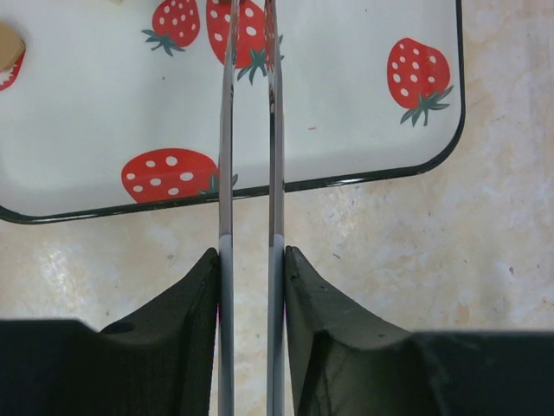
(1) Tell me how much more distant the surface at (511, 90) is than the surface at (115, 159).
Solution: Around 53 millimetres deeper.
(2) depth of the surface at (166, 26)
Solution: I'd estimate 251 millimetres.
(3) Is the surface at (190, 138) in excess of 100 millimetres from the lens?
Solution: Yes.
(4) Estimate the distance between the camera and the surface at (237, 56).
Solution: Close to 263 millimetres.
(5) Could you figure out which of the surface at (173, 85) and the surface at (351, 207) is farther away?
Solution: The more distant is the surface at (351, 207).
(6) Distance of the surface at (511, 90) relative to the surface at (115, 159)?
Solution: The distance is about 311 millimetres.
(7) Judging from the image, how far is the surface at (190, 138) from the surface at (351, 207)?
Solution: Around 134 millimetres.
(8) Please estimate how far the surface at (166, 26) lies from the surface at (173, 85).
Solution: Around 39 millimetres, point to point.
